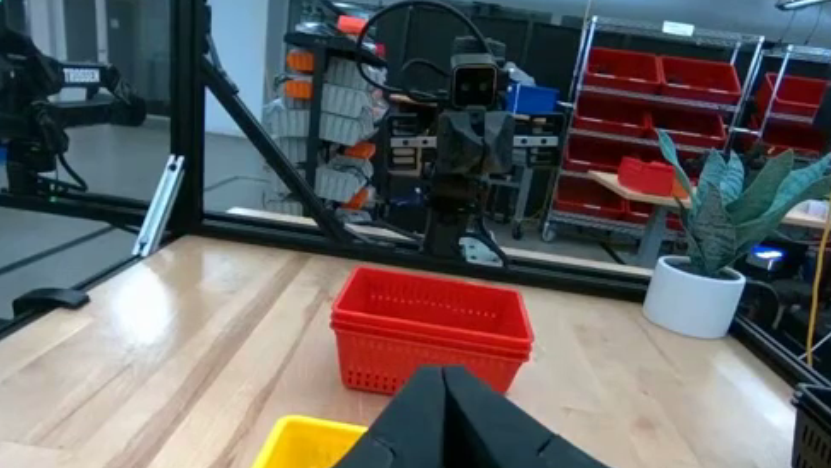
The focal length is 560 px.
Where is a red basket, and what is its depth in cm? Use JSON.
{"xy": [702, 81], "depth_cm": 379.6}
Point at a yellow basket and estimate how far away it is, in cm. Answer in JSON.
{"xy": [307, 443], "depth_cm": 26.4}
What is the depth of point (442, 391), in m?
0.091
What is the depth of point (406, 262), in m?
0.746
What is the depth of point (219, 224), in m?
0.776
